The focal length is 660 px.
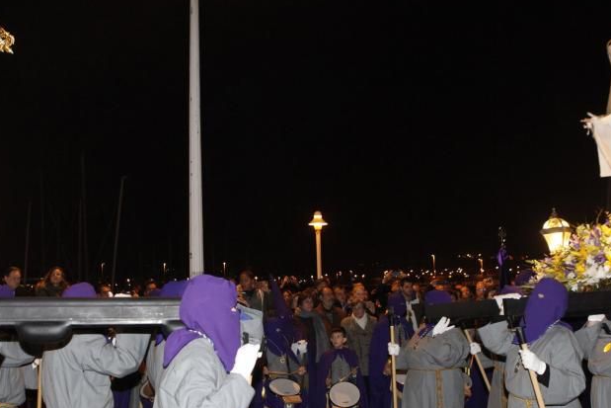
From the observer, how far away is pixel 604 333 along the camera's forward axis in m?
6.50

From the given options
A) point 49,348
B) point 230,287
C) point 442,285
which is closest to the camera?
point 230,287

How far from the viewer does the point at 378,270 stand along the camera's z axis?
5390 cm

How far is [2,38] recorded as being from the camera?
493cm

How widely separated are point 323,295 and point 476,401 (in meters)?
3.85

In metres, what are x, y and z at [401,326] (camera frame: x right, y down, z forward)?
(1.60, 2.06, 11.13)

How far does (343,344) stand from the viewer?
1137 centimetres

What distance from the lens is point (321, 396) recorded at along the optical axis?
1123cm

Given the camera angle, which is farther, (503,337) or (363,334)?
(363,334)

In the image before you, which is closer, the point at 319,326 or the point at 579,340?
the point at 579,340

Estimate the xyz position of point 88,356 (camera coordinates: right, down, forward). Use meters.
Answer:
(-1.92, 1.34, 5.76)

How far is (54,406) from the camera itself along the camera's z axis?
5.78m

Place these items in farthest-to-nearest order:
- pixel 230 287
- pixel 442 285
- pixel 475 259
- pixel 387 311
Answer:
pixel 475 259, pixel 387 311, pixel 442 285, pixel 230 287

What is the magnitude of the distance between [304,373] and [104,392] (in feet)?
19.1

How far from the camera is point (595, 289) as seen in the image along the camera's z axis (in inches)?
278

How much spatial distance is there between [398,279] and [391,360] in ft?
7.42

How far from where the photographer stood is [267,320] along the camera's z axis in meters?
10.7

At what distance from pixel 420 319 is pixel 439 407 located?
3101mm

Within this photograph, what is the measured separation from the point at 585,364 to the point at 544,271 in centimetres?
112

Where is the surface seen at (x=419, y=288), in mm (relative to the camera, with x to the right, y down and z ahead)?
(2540, 1910, 14908)

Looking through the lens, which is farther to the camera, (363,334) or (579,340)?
(363,334)

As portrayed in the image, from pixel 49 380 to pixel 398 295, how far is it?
661cm

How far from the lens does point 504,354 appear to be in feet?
21.8
